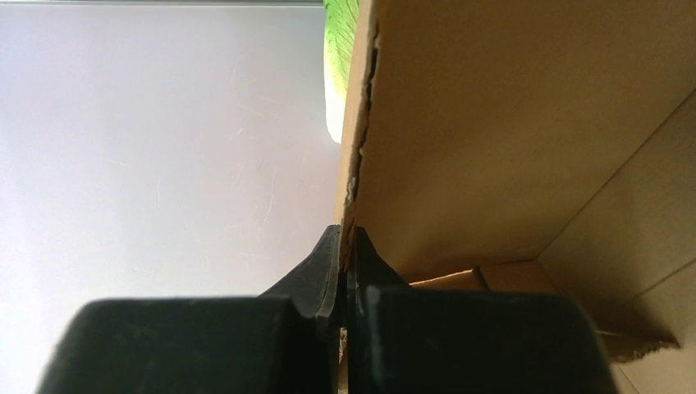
what is the distance from camera to the spot at (233, 213) minus the distance to the upright box at (509, 123)
Report lengths in mm.
Answer: 404 mm.
How far does the spot at (643, 29) lie from the point of view of this shot in mm?
Answer: 144 mm.
Say the depth of the spot at (110, 318). Report lengths in mm.
Answer: 33 mm.
Which is nearer to the camera, would you say: the spot at (169, 43) or the spot at (533, 229)?
Answer: The spot at (533, 229).
Of the two, the spot at (277, 65) and the spot at (400, 105), which is closest to the camera?
Answer: The spot at (400, 105).
